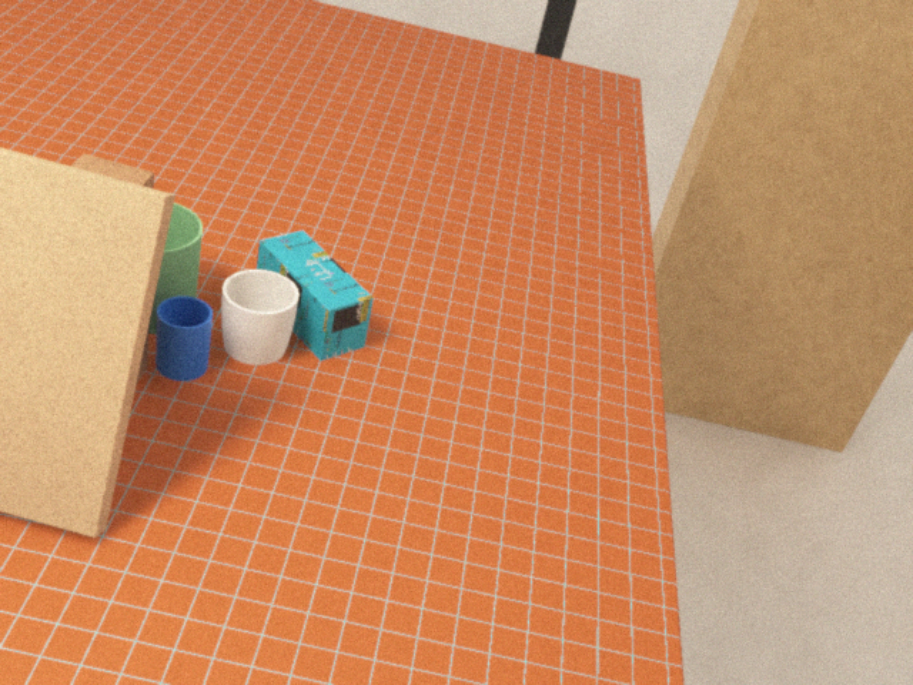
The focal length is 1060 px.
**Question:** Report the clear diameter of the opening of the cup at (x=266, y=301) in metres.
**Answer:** 0.050

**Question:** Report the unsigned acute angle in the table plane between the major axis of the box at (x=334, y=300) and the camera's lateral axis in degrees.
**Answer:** 51

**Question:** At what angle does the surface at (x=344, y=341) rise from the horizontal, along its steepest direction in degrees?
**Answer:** 90

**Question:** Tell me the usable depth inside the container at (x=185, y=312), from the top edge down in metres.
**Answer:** 0.040

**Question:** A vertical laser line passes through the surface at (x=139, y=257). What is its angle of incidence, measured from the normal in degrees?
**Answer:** 65

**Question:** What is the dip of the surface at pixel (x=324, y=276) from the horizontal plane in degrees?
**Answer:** 0

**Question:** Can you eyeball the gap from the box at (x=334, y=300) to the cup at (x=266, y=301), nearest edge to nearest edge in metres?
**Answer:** 0.007

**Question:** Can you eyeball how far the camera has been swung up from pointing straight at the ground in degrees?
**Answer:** 54

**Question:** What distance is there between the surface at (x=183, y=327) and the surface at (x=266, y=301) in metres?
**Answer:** 0.093

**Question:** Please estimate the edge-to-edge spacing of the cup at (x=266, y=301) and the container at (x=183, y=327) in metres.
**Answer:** 0.013

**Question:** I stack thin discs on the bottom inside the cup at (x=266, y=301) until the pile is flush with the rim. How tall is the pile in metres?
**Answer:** 0.048

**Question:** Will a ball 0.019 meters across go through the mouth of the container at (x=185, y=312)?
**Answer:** yep

